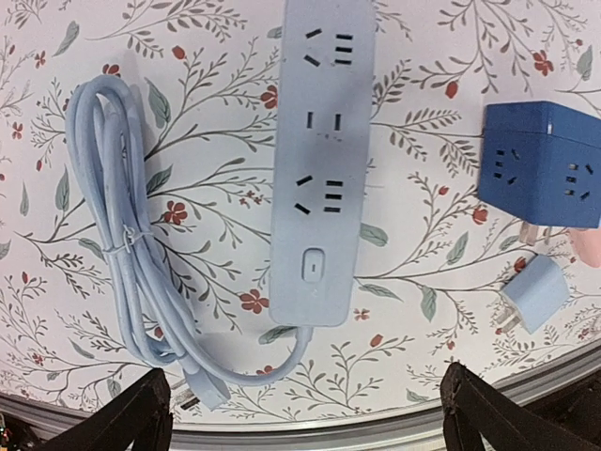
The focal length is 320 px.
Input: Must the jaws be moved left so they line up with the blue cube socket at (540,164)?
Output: No.
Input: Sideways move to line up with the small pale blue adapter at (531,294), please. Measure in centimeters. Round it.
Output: 15 cm to the right.
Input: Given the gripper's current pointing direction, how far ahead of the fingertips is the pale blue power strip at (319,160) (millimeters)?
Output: 82 mm.
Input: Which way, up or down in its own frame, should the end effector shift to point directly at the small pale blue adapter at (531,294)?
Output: Down.
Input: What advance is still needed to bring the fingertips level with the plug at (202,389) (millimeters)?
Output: 57 mm.
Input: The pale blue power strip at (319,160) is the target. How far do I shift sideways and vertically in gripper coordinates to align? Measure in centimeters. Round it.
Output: 1 cm to the right and 5 cm up.
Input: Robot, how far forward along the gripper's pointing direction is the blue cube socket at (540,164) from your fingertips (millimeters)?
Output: 55 mm.
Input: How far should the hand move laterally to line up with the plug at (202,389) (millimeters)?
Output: 64 mm to the left.
